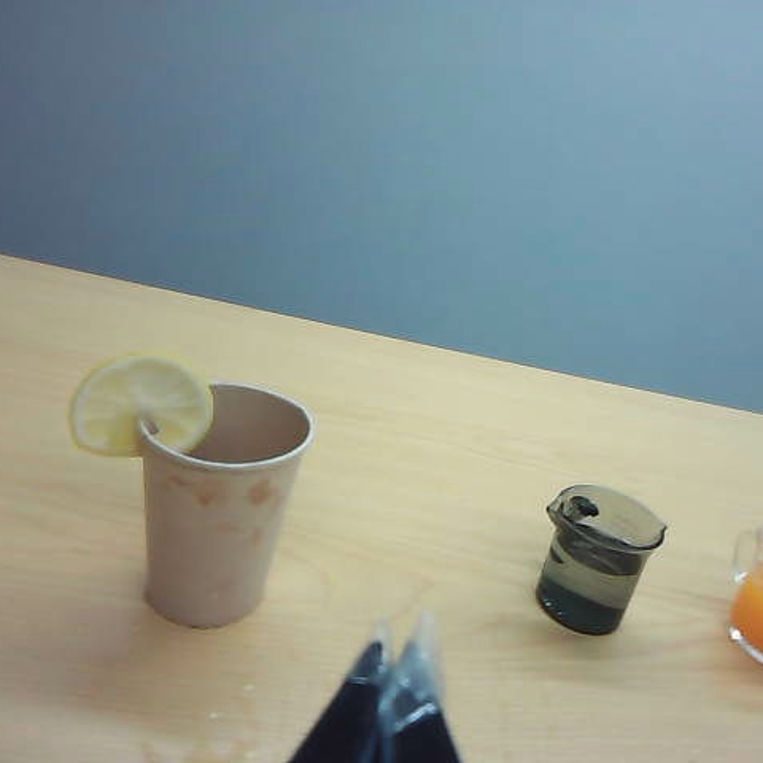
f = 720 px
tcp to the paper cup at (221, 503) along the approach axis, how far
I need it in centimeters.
17.0 cm forward.
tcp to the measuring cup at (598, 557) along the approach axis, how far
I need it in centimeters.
21.7 cm forward.
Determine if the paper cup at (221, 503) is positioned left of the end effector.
yes
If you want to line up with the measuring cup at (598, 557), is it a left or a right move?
I'd say right.
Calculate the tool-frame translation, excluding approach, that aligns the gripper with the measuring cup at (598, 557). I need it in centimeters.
Go 7.8 cm right and 17.8 cm down.
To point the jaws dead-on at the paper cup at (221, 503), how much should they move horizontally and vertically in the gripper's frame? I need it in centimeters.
Go 9.0 cm left and 10.7 cm down.
